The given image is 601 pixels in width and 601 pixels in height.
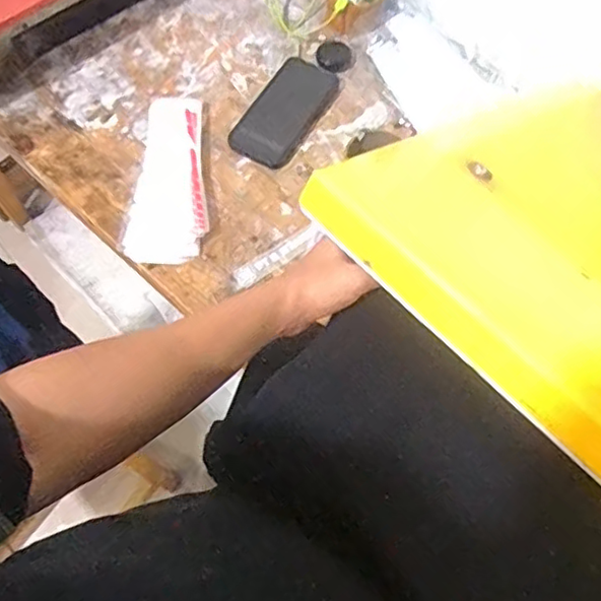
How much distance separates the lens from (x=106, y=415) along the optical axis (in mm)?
405

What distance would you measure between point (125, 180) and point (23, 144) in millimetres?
140

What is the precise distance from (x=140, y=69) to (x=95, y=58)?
2.53 inches

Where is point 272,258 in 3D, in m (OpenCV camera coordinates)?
(-0.033, -0.049, 0.744)

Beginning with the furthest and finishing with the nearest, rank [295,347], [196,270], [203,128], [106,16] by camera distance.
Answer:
[106,16]
[203,128]
[196,270]
[295,347]

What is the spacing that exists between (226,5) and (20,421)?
0.749 metres

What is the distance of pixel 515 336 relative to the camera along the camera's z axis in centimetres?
27.4

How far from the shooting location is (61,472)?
15.63 inches

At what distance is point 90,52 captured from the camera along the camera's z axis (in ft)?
2.904

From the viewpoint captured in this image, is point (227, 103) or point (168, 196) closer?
point (168, 196)

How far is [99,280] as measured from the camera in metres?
1.470

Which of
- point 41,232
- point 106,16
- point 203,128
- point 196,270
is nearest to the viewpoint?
point 196,270

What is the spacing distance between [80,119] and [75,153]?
5.8 centimetres

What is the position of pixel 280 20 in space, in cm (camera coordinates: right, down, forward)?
(-2.9, -40.4, 91.8)

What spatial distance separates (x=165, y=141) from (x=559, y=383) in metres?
0.646

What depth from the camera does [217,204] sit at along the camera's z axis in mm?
771

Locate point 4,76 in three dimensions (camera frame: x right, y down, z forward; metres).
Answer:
(-0.391, -0.296, 0.841)

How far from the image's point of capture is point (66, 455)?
0.394 metres

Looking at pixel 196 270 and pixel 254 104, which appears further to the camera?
pixel 254 104

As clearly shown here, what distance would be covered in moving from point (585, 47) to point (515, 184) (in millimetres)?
597

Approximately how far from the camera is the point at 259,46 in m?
0.898

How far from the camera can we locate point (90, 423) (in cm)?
39.7
